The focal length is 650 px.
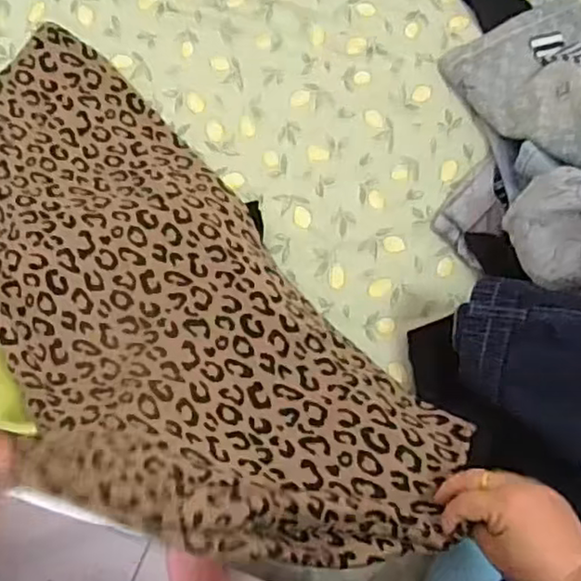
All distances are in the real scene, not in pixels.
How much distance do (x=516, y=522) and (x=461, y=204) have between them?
392 millimetres

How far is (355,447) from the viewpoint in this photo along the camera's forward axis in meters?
0.604

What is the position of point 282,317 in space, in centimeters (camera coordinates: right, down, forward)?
(-0.8, 2.8, 65.5)

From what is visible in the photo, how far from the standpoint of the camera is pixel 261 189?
2.615 feet

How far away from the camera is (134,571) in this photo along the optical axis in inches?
46.77

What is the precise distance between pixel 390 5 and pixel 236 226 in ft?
1.279

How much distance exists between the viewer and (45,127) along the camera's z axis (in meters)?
0.767

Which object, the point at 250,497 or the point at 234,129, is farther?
the point at 234,129

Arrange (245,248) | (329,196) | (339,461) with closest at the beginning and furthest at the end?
(339,461), (245,248), (329,196)

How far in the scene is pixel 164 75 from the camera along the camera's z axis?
82.4 centimetres

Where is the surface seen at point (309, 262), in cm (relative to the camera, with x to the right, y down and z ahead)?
(2.2, -3.3, 78.2)

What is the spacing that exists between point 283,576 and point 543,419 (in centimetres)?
34.1

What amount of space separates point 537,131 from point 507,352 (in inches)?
11.00

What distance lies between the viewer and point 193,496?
487mm

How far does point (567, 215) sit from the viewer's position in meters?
0.657

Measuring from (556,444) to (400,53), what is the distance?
532mm

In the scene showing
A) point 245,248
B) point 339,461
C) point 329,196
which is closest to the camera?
point 339,461

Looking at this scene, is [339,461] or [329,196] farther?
[329,196]

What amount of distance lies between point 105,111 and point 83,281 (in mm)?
248

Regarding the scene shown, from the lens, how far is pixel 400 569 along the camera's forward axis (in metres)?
0.692

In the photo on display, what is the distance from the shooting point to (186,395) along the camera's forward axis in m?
0.600

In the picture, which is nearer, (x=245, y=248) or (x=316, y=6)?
(x=245, y=248)

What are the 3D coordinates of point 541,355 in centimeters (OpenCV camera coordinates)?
(22.2, 5.9, 58.9)
